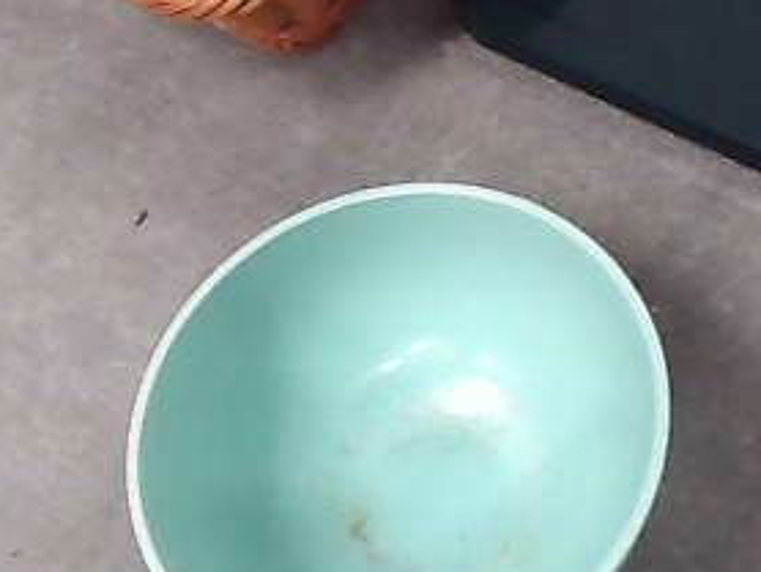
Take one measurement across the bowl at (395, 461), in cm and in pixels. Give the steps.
Real size ≈ 12.0 cm
Edge pixels: (130, 439), (666, 439)
Size in the image = 666 - 130 = 536 px
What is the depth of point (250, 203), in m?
0.374
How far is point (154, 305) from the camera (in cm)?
37.4
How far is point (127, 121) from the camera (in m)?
0.404
